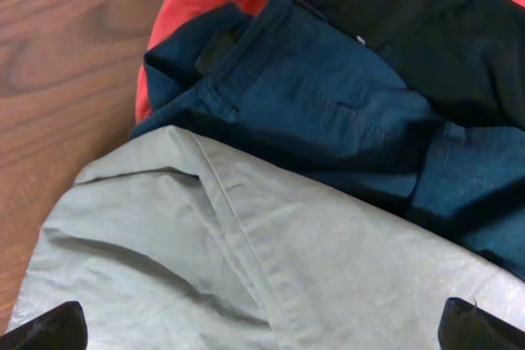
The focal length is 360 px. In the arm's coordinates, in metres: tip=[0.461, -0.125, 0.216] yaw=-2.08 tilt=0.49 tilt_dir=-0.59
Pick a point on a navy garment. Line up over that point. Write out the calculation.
Navy garment: at (296, 96)
Going straight down, the gripper lands at: (251, 268)
Offset right in the picture ≈ 0.034 m
Offset up in the picture ≈ 0.126 m
Picture right, in the arm's axes = (cos(yaw), sin(yaw)) = (cos(-2.08), sin(-2.08)) = (-0.487, -0.873)
Picture up, in the arm's axes = (-sin(yaw), cos(yaw)) = (0.873, -0.487)
Move = offset right * picture right + offset up * picture up = 0.034 * (-0.487, -0.873) + 0.126 * (0.873, -0.487) = (0.093, -0.091) m
New position = tip + move = (0.461, -0.125) + (0.093, -0.091) = (0.554, -0.216) m
Length of the move = sqrt(0.093^2 + (-0.091)^2) = 0.130 m
Already lined up (within 0.02 m)? 0.130 >= 0.02, so no
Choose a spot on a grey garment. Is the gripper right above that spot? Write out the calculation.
Grey garment: at (261, 290)
Going straight down, the gripper lands at: (251, 268)
Offset right in the picture ≈ 0.006 m
Offset up in the picture ≈ -0.014 m
Picture right, in the arm's axes = (cos(yaw), sin(yaw)) = (cos(-2.08), sin(-2.08)) = (-0.487, -0.873)
Picture up, in the arm's axes = (-sin(yaw), cos(yaw)) = (0.873, -0.487)
Move = offset right * picture right + offset up * picture up = 0.006 * (-0.487, -0.873) + (-0.014) * (0.873, -0.487) = (-0.015, 0.002) m
New position = tip + move = (0.461, -0.125) + (-0.015, 0.002) = (0.446, -0.123) m
Length of the move = sqrt((-0.015)^2 + 0.002^2) = 0.015 m
Lined up (within 0.02 m)? 0.015 < 0.02, so yes
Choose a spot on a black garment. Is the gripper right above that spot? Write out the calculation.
Black garment: at (498, 71)
Going straight down, the gripper lands at: (251, 268)
Offset right in the picture ≈ 0.221 m
Offset up in the picture ≈ 0.165 m
Picture right, in the arm's axes = (cos(yaw), sin(yaw)) = (cos(-2.08), sin(-2.08)) = (-0.487, -0.873)
Picture up, in the arm's axes = (-sin(yaw), cos(yaw)) = (0.873, -0.487)
Move = offset right * picture right + offset up * picture up = 0.221 * (-0.487, -0.873) + 0.165 * (0.873, -0.487) = (0.036, -0.273) m
New position = tip + move = (0.461, -0.125) + (0.036, -0.273) = (0.497, -0.398) m
Length of the move = sqrt(0.036^2 + (-0.273)^2) = 0.275 m
Lined up (within 0.02 m)? 0.275 >= 0.02, so no
